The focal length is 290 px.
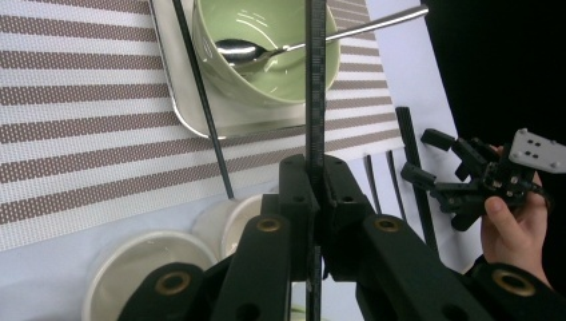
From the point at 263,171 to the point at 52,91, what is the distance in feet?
0.53

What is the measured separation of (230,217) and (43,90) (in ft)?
0.47

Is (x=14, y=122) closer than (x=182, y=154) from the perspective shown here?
Yes

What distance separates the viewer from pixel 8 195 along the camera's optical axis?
0.16m

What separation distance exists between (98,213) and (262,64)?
16.3cm

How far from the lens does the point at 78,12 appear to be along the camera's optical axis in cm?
19.8

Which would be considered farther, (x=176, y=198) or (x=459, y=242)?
(x=459, y=242)

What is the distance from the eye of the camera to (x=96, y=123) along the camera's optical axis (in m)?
0.19

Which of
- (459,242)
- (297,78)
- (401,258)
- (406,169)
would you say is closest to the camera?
(401,258)

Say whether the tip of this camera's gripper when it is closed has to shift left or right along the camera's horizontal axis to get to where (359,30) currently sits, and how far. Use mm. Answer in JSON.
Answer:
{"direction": "right", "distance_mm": 55}

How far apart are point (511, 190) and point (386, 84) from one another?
7.53 inches

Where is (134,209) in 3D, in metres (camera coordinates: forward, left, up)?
(0.198, 0.103, -0.033)

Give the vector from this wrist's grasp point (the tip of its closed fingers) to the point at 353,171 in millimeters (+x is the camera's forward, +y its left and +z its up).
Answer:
(215, -69, -5)

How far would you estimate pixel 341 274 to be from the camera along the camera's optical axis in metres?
0.08

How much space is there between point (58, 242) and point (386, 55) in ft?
1.36

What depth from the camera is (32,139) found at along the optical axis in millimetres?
174

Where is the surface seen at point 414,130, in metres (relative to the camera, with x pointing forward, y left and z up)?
(0.415, -0.188, 0.043)

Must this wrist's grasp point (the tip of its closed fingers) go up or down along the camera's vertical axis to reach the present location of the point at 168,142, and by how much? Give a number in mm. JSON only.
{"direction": "up", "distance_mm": 21}

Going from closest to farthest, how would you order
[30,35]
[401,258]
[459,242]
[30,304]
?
[401,258] < [30,304] < [30,35] < [459,242]

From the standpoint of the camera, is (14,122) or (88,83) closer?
(14,122)

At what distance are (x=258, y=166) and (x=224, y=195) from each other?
41mm

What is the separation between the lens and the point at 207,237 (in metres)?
0.18

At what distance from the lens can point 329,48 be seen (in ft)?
0.82

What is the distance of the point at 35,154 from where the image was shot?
173mm

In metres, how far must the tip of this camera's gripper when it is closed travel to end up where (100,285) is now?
0.10

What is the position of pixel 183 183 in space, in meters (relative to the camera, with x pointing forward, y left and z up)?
(0.220, 0.076, -0.018)

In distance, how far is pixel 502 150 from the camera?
36.4cm
